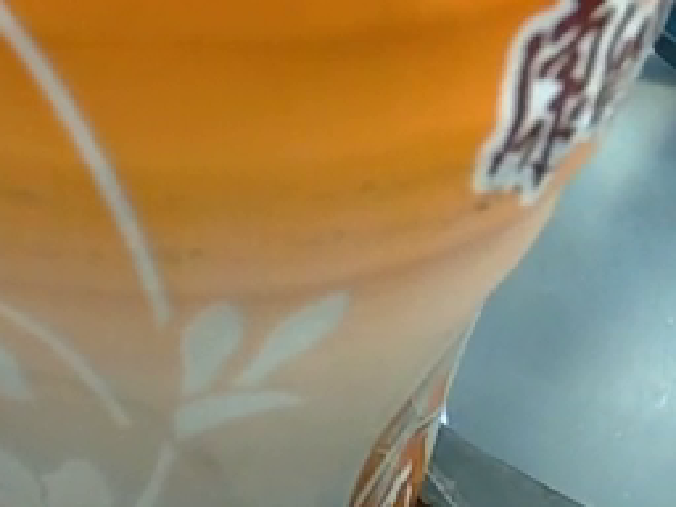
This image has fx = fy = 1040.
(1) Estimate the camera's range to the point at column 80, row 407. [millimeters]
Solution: 59 millimeters
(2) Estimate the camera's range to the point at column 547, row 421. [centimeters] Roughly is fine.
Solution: 55 centimeters
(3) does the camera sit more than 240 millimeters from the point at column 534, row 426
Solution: yes
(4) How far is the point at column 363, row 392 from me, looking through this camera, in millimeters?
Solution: 65 millimeters
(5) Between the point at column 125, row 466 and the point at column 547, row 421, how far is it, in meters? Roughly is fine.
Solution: 0.50 meters
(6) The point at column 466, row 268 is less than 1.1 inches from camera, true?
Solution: no
